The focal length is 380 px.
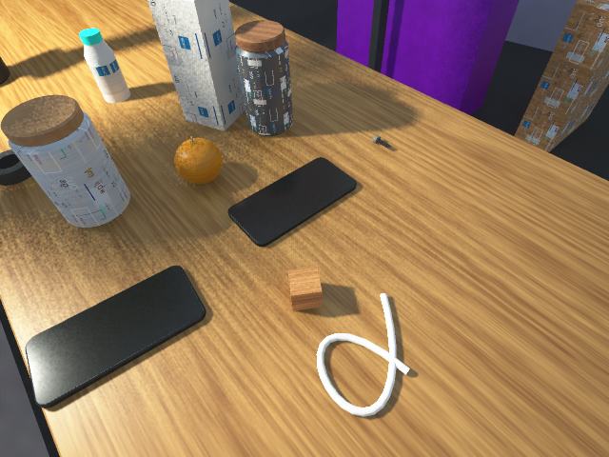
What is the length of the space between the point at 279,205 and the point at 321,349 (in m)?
0.191

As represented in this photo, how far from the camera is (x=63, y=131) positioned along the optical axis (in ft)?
1.242

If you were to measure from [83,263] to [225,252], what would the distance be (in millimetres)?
162

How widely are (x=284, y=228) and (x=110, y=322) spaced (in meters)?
0.206

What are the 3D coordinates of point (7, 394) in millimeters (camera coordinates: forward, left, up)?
(1010, 789, -441)

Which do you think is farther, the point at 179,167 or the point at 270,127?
the point at 270,127

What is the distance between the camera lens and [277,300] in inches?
15.56

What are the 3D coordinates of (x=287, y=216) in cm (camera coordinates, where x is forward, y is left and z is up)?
(45.9, 2.0, 1.4)

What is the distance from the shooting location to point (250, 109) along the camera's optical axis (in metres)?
0.547

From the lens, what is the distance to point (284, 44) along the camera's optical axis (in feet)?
1.629

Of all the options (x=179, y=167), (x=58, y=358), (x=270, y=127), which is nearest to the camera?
(x=58, y=358)

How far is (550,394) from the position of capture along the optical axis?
32.7 cm

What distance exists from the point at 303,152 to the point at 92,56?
0.369m

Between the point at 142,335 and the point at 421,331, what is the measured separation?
269 millimetres

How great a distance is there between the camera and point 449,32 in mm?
1654

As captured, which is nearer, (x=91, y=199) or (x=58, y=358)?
(x=58, y=358)

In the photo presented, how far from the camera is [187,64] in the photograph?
52.5 centimetres

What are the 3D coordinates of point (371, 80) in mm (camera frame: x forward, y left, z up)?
(673, -119, 262)

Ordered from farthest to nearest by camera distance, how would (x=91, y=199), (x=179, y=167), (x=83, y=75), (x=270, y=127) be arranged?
(x=83, y=75) → (x=270, y=127) → (x=179, y=167) → (x=91, y=199)

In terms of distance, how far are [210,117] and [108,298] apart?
1.021 ft

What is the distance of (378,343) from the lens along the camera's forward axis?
362mm

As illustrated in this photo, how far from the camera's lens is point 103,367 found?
34.8 centimetres

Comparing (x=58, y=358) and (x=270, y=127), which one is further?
(x=270, y=127)
